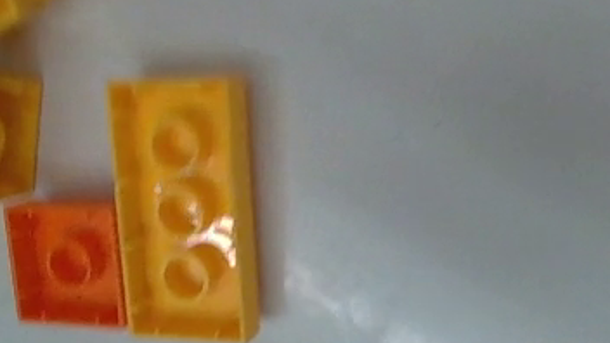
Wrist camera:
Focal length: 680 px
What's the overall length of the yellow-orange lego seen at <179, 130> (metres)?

About 0.061 metres, I think.

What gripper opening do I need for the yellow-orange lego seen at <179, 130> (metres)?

About 0.033 metres, judging by the image.

